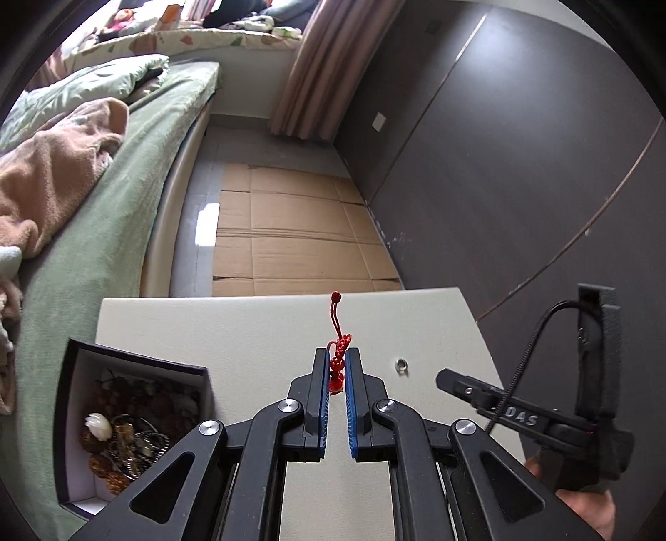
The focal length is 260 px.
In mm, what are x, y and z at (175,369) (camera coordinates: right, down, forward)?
(-92, 46, 122)

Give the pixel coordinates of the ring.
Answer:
(402, 366)

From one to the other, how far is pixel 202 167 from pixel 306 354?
1.120 meters

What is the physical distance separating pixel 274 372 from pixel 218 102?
61.70 inches

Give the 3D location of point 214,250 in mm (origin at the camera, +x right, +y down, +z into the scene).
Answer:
(-387, -126, 758)

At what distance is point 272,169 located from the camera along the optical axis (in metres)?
1.120

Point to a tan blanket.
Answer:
[54,166]

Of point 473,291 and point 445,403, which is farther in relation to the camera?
point 473,291

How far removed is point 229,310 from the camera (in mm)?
211

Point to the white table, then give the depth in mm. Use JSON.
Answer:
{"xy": [250, 333], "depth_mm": 207}

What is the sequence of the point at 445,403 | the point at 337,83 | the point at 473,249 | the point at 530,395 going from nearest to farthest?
1. the point at 445,403
2. the point at 530,395
3. the point at 473,249
4. the point at 337,83

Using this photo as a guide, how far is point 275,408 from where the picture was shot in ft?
0.234

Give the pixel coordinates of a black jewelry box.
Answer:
[125,416]

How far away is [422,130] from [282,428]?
105.2 cm

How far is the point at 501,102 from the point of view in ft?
1.604

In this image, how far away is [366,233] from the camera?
3.512ft

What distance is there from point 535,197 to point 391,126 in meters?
0.750

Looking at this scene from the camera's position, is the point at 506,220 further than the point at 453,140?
No

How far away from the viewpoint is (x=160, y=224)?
424 millimetres

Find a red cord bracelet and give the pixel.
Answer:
(338, 358)

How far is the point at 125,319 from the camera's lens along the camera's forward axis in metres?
0.164

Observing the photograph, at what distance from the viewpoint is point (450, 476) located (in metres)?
0.052
